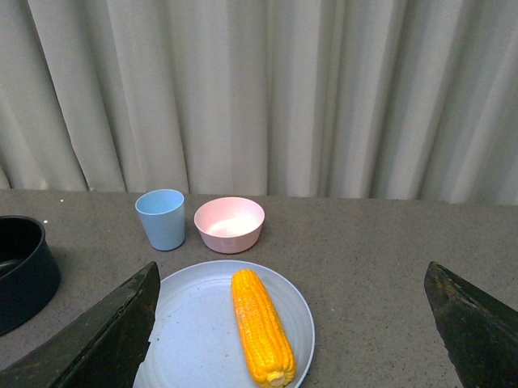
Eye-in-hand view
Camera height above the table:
35cm
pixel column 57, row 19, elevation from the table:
34cm
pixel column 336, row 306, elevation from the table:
0cm
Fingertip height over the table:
28cm
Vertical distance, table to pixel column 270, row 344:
5cm
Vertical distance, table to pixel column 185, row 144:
11cm
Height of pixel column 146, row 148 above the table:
11cm
